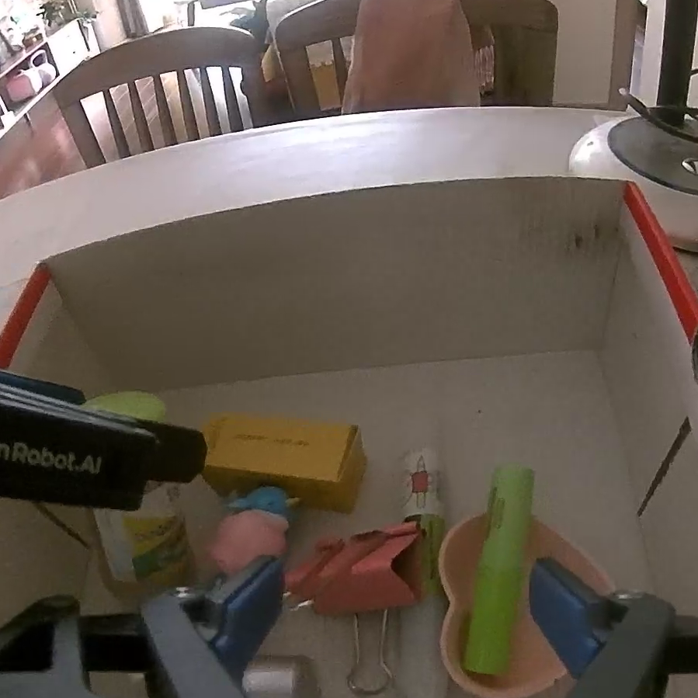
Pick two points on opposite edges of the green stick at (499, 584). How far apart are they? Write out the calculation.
Actual span: about 7.9 cm
Endpoints: (483, 676), (520, 465)
Span in the image = sqrt((520 - 483)^2 + (676 - 465)^2) = 214 px
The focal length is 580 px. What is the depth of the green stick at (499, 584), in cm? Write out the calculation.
Depth = focal length * actual span / span in the image = 580 * 7.9 / 214 = 21.4 cm
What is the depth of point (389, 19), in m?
0.719
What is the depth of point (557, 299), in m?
0.264
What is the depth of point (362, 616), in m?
0.224
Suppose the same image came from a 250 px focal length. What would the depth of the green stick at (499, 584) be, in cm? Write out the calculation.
Depth = focal length * actual span / span in the image = 250 * 7.9 / 214 = 9.2 cm
